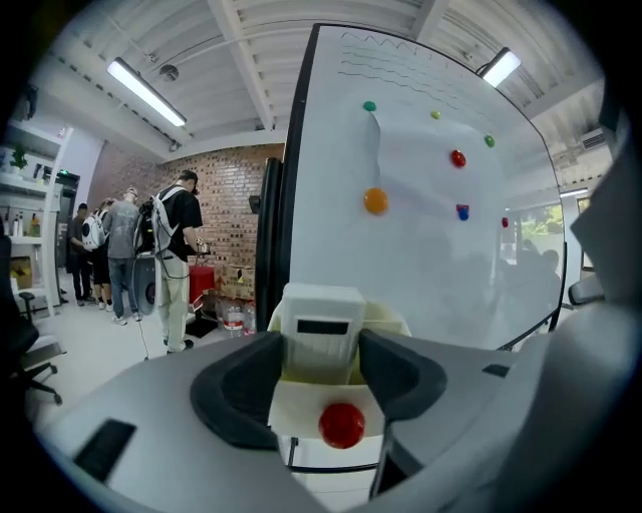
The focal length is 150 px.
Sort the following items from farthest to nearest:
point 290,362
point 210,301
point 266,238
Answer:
point 210,301, point 266,238, point 290,362

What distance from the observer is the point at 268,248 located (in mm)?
169

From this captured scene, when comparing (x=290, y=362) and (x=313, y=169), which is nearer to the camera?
(x=290, y=362)

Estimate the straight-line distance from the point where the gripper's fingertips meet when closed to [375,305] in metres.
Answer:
0.083

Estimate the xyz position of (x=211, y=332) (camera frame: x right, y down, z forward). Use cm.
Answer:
(-133.9, 96.5, 149.9)

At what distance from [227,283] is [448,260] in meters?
1.759

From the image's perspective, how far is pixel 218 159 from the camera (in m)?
1.823

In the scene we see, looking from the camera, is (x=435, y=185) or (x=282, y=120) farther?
(x=282, y=120)

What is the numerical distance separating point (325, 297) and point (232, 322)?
1782 millimetres

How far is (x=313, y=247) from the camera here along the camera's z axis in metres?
0.176

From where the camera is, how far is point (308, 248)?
0.176 metres

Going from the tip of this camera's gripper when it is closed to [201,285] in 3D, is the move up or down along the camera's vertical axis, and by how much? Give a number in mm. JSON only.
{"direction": "down", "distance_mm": 275}

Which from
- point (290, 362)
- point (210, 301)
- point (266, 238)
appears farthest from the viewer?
point (210, 301)

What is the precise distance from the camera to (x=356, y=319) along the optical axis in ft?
0.289

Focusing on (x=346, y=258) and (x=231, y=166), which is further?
(x=231, y=166)

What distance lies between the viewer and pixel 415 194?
17.7cm

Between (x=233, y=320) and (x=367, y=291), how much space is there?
172.1cm

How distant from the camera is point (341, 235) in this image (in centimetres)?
17.6

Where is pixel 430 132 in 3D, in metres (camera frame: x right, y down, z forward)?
(0.179, -0.197, 0.175)

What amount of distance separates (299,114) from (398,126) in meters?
0.148

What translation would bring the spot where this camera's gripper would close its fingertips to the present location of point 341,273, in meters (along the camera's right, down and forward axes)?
(0.017, -0.030, 0.067)

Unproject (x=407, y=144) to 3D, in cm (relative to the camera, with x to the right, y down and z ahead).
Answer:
(12.6, -15.9, 17.5)

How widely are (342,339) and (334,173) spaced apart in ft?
0.576

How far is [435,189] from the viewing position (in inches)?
6.96

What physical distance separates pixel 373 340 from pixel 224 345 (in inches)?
3.06

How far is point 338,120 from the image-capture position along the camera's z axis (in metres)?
0.173

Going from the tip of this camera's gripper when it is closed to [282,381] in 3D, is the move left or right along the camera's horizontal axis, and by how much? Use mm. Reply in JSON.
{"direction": "left", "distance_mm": 35}
